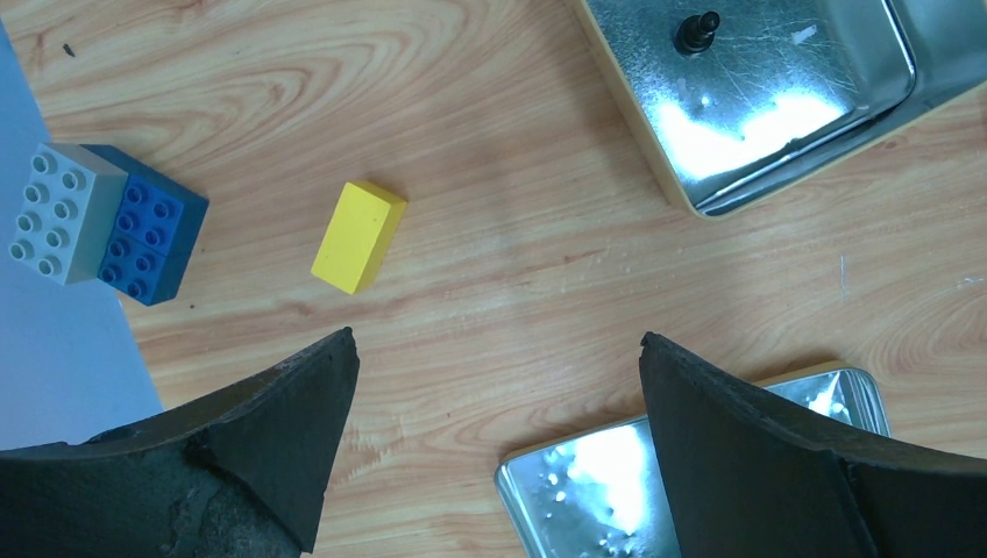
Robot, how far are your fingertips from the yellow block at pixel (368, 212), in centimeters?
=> 11.8
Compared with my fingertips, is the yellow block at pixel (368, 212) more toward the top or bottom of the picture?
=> top
